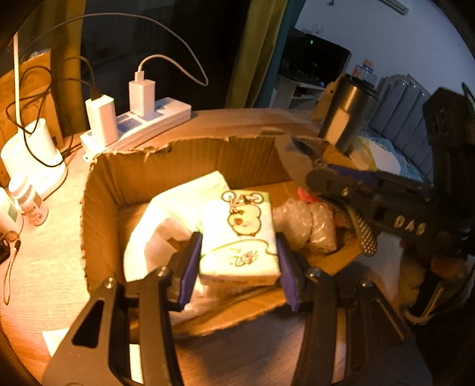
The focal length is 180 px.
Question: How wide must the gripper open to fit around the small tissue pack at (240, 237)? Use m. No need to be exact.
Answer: Around 0.04 metres, I'd say.

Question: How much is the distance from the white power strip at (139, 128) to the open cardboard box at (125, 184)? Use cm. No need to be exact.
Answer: Looks like 12 centimetres.

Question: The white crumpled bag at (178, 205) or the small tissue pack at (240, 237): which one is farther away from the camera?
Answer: The white crumpled bag is more distant.

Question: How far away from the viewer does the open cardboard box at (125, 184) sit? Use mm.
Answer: Roughly 141 millimetres from the viewpoint.

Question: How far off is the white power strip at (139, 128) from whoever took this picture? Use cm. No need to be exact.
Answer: Maybe 22 centimetres.

